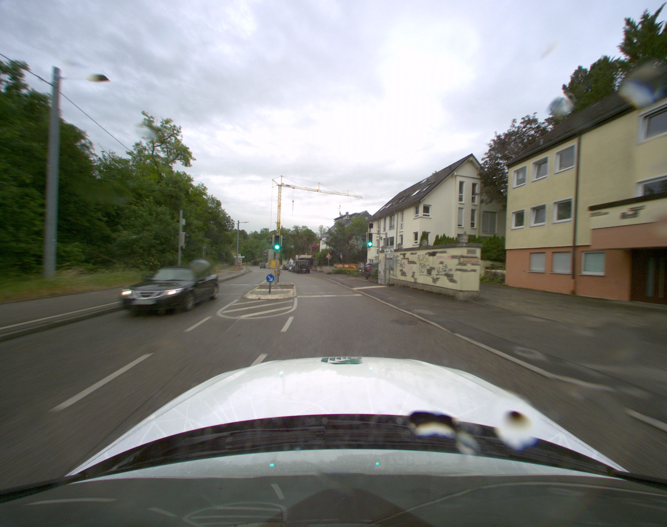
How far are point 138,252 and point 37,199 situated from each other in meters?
6.37

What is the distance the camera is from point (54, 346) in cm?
452

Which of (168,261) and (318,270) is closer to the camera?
(168,261)

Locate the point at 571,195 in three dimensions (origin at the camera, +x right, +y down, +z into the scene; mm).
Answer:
(11703, -3268, 12533)

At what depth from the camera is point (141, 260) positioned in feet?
61.1

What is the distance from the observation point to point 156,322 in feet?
21.3

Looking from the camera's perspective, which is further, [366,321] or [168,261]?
[168,261]

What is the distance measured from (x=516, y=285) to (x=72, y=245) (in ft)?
87.1

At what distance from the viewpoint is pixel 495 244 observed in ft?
65.9

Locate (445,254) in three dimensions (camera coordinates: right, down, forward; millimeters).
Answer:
(4672, -311, 10831)

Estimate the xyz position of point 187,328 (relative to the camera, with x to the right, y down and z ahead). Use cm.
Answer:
(-354, 154, 588)

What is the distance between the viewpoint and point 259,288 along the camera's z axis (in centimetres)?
1527

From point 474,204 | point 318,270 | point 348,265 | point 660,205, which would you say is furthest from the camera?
point 318,270

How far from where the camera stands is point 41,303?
7920 millimetres

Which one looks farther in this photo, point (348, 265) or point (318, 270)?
point (318, 270)

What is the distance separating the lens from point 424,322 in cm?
643

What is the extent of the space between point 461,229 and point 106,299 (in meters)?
27.9

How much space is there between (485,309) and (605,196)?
916cm

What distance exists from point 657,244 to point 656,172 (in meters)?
3.35

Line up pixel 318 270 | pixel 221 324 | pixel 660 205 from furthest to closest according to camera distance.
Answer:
1. pixel 318 270
2. pixel 660 205
3. pixel 221 324

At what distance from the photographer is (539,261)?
14330mm

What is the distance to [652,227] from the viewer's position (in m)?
8.44

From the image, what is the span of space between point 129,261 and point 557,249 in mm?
26032
